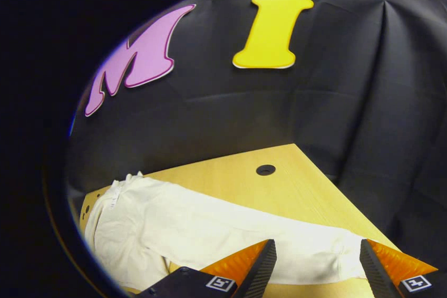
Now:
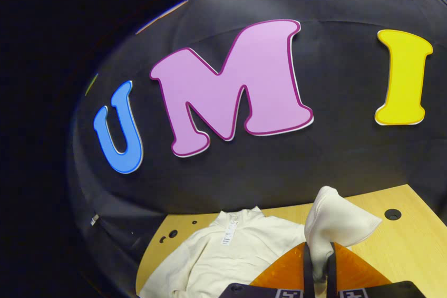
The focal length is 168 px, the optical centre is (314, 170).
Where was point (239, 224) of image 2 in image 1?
[122, 189]
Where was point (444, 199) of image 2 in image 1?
[341, 162]
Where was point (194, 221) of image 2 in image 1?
[98, 194]
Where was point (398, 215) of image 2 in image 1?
[272, 170]
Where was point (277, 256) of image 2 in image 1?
[138, 214]
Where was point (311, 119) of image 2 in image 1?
[171, 67]
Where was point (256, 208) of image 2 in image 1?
[139, 172]
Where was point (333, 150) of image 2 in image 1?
[190, 97]
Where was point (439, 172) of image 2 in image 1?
[329, 129]
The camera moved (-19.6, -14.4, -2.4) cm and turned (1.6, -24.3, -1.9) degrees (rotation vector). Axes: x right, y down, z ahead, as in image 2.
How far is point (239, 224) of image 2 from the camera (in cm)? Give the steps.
Same point in image 1: (122, 189)
Lens distortion: too large to triangulate
Depth by eye ≈ 50.4 cm
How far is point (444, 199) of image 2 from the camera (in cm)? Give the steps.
Same point in image 1: (341, 162)
Lens distortion: too large to triangulate
Depth by eye ≈ 54.2 cm
